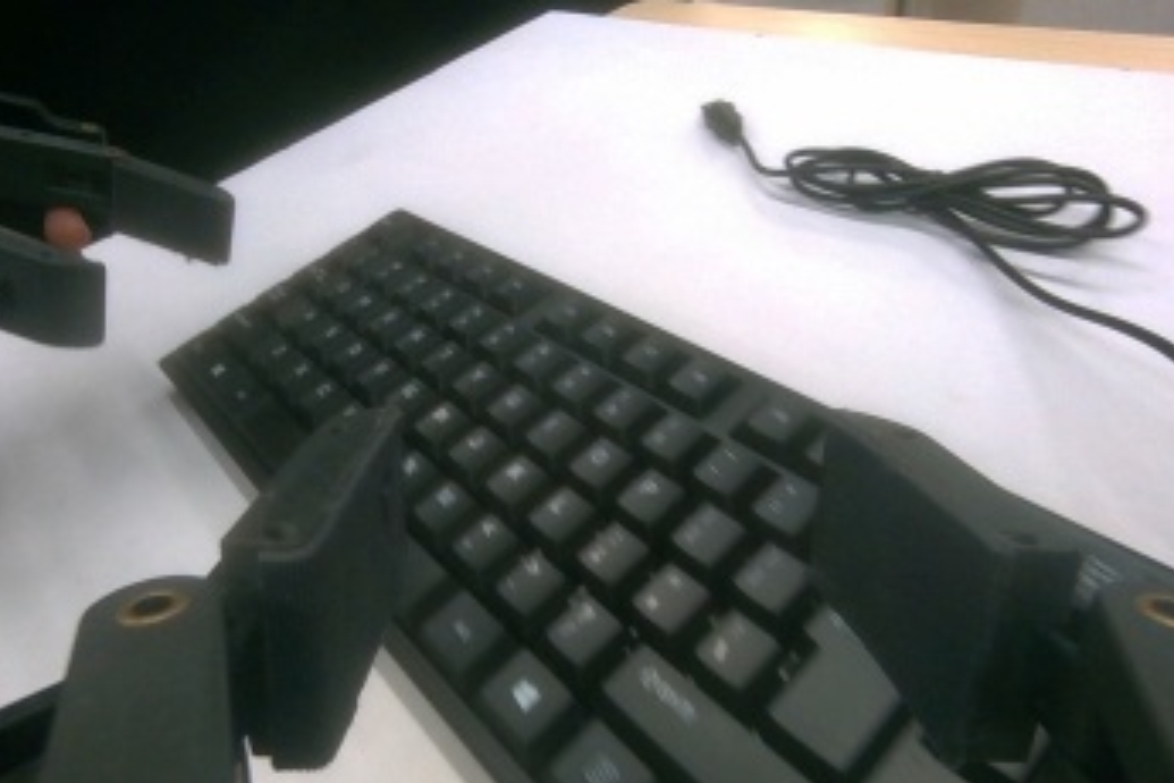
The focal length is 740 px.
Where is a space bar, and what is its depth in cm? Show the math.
Position in the image: (712, 754)
Endpoints: (684, 777), (732, 720)
Size in the image = sqrt((732 - 684)**2 + (777 - 720)**2) = 75 px
True size ~ 1.5 cm
Distance from the camera = focal length * true size / size in the image = 740 * 1.5 / 75 = 14.8 cm
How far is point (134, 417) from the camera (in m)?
0.30
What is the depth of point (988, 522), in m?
0.07
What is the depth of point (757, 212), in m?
0.32
